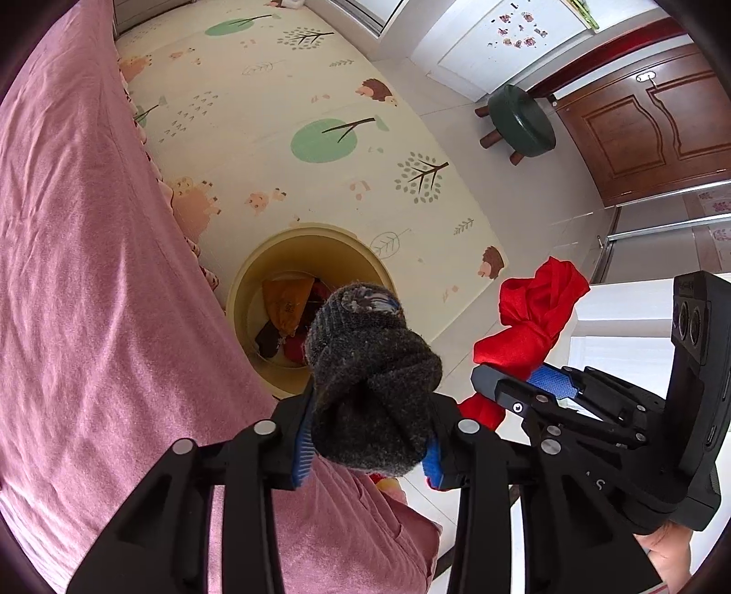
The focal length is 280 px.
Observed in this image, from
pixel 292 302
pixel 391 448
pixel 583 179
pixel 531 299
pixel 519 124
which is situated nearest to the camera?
pixel 391 448

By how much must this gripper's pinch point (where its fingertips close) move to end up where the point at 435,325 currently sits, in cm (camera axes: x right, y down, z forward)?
(20.8, 2.6, 70.2)

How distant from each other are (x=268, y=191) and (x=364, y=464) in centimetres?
73.1

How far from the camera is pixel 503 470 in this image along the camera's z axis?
0.185ft

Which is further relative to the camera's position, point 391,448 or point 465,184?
point 465,184

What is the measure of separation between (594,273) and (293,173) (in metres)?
1.51

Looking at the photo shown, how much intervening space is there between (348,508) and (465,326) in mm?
764

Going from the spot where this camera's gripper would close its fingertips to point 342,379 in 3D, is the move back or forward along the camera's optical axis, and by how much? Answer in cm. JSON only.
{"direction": "back", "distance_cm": 5.1}

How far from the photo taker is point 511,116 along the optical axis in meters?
0.80

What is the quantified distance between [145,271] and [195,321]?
67 millimetres

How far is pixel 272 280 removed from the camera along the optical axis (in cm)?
63.3

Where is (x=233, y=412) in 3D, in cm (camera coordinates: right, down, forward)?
(-9.6, 7.7, 17.7)

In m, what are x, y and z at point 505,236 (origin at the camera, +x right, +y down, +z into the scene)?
(0.550, -0.272, 0.998)

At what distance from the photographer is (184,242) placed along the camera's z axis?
322 mm

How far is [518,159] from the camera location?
104.3cm

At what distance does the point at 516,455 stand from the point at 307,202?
740mm

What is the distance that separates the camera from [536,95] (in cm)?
123.3

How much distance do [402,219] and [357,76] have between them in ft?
1.95

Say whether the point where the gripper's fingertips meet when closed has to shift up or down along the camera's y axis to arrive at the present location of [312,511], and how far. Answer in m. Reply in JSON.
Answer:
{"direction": "down", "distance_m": 0.130}

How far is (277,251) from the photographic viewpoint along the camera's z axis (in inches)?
18.52

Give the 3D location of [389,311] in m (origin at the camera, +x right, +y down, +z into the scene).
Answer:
(0.008, 0.002, 0.103)

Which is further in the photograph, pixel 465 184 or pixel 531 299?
pixel 465 184

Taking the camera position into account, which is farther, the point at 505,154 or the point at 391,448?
the point at 505,154

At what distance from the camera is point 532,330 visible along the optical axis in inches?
5.75

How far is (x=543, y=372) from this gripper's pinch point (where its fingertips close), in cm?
11.2

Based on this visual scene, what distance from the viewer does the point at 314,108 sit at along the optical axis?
0.71m

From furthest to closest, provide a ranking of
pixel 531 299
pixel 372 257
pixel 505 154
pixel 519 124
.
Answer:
pixel 505 154 → pixel 519 124 → pixel 372 257 → pixel 531 299
